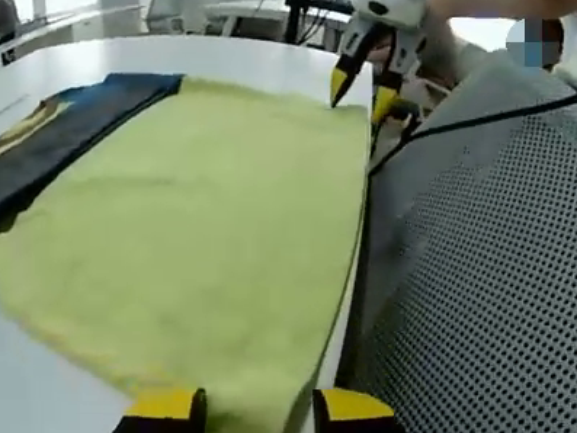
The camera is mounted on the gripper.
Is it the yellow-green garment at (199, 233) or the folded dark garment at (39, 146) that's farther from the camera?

The folded dark garment.

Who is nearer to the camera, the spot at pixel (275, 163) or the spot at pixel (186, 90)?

The spot at pixel (275, 163).

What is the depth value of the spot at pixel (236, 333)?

Approximately 13.9 cm.

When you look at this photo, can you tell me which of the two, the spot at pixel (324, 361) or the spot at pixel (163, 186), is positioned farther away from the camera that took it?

The spot at pixel (163, 186).

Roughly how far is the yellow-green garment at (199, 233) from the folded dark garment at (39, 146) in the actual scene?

Approximately 22.6 cm.

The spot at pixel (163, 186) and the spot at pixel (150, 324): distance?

Approximately 11.0 cm.

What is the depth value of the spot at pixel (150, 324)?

Approximately 13.3 cm.

